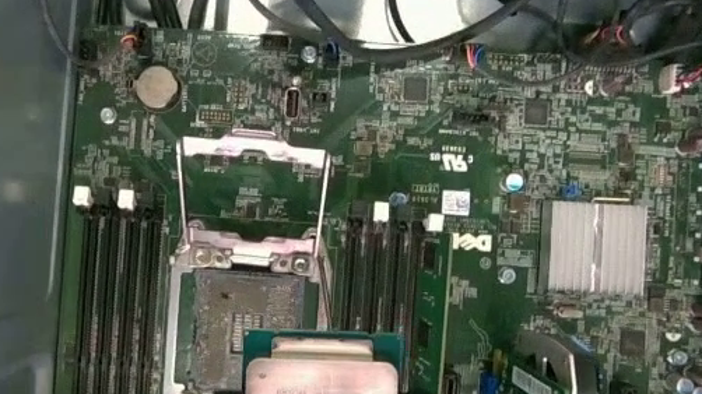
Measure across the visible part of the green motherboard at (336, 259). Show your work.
Real span: about 29.8 cm
Edges: (66, 244), (696, 281)
Span in the image = sqrt((696 - 66)^2 + (281 - 244)^2) = 631 px
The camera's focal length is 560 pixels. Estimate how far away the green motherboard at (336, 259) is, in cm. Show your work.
Distance from the camera = focal length * real span / span in the image = 560 * 29.8 / 631 = 26.4 cm
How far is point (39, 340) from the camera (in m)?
0.25
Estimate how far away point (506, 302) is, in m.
0.26
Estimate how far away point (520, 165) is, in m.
0.26
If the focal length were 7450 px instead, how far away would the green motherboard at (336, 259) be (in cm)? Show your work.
Distance from the camera = focal length * real span / span in the image = 7450 * 29.8 / 631 = 351.8 cm
